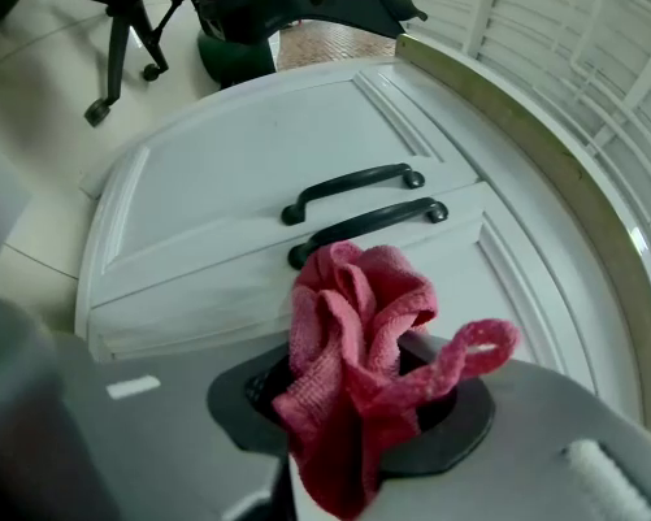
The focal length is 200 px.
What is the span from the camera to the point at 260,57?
0.983m

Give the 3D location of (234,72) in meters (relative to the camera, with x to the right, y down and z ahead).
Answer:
(-0.797, -1.463, 1.094)

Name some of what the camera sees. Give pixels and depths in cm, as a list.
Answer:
- cloth (356, 331): 8.3 cm

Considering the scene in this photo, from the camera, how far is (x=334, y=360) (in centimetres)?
7.4

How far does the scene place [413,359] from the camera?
69 mm

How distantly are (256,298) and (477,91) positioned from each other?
35.2 centimetres

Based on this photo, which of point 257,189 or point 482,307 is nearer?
point 482,307

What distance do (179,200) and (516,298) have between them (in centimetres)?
31.7

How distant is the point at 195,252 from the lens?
6.06 inches

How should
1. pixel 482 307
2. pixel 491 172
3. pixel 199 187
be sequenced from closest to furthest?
pixel 482 307
pixel 491 172
pixel 199 187

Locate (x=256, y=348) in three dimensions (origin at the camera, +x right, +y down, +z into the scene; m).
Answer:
(-0.046, 0.059, 0.125)

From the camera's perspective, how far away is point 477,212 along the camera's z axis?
130 mm

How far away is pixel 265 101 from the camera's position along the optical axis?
0.738ft

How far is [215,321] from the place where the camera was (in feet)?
0.437

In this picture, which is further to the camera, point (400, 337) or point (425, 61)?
point (425, 61)

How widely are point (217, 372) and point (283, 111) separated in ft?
0.935

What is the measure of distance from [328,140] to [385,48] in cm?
239.0

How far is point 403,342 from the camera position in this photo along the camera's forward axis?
0.078m
